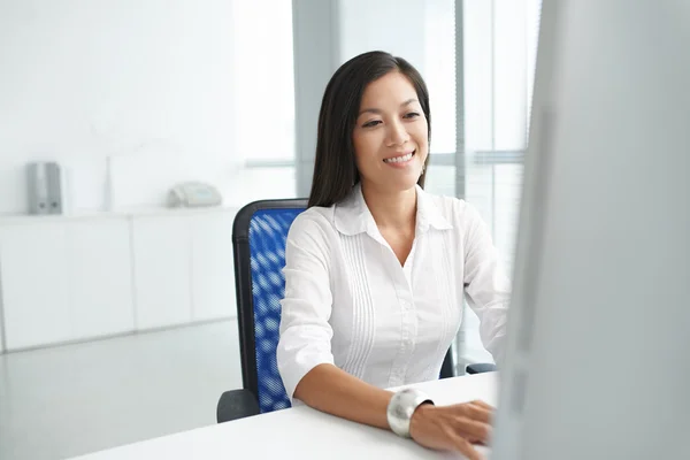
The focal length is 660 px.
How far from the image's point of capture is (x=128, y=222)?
440cm

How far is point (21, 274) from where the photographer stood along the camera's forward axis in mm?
4066

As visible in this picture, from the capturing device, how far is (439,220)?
1.50 m

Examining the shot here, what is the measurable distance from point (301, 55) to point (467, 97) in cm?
159

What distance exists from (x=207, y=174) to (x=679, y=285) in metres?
5.34

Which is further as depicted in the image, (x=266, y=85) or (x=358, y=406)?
(x=266, y=85)

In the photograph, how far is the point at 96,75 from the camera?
191 inches

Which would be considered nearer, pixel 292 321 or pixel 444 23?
pixel 292 321

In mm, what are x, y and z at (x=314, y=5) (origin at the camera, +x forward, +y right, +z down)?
(4203, -195, -1437)

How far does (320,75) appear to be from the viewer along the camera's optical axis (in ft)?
14.0

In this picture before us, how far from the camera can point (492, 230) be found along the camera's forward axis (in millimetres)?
3014

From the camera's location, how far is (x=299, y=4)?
428 centimetres

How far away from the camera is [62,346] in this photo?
4.23 m

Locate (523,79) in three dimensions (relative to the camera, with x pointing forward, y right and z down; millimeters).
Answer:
(2816, 766, -643)

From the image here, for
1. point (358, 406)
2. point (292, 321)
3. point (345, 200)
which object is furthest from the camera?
point (345, 200)

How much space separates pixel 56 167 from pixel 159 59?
4.05 feet

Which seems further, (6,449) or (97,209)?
(97,209)

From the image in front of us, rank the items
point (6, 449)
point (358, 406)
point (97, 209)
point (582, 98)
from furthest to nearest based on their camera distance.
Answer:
point (97, 209), point (6, 449), point (358, 406), point (582, 98)

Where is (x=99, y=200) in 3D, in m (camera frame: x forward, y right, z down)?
(4.93, -1.84, -0.22)

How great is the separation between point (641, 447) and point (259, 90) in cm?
563

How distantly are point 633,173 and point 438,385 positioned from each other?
919mm

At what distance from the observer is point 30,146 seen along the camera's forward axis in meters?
4.63

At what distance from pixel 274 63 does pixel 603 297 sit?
18.6 feet
